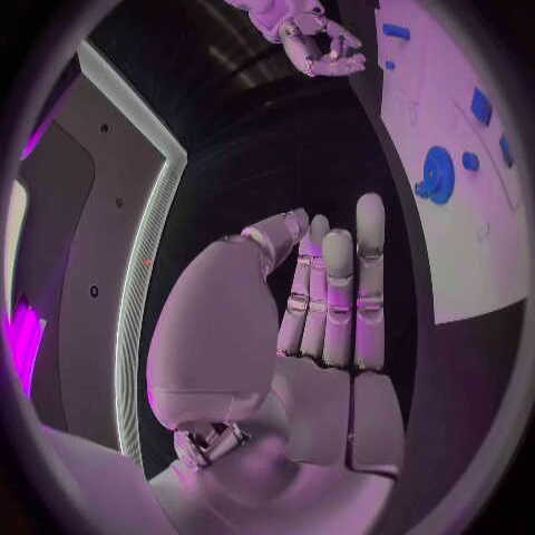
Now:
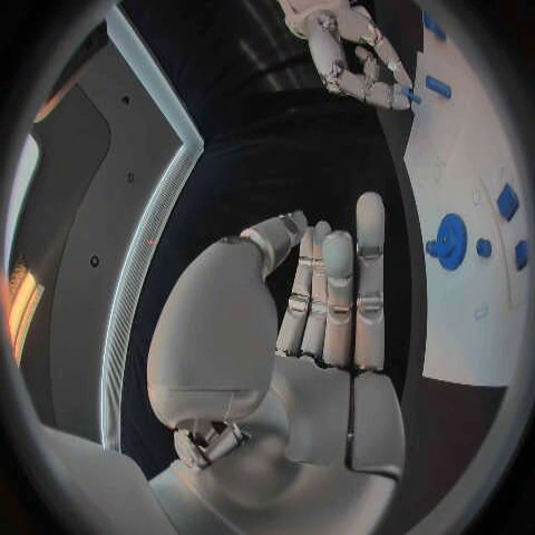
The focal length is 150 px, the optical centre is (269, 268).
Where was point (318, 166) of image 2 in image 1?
[300, 151]
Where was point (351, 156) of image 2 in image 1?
[332, 134]
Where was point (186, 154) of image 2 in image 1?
[171, 168]
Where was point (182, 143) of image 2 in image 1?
[165, 158]
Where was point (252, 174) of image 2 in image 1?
[237, 173]
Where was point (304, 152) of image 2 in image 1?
[286, 140]
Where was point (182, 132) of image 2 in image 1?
[163, 147]
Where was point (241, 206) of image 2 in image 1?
[230, 206]
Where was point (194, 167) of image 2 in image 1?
[180, 179]
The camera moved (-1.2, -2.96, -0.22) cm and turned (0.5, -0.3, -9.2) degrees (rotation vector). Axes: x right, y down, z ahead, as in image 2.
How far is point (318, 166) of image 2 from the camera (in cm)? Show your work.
Match in image 1: (300, 151)
Lens distortion: too large to triangulate
Depth ≈ 75.1 cm
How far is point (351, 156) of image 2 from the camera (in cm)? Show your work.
Match in image 1: (332, 134)
Lens distortion: too large to triangulate
Depth ≈ 64.8 cm
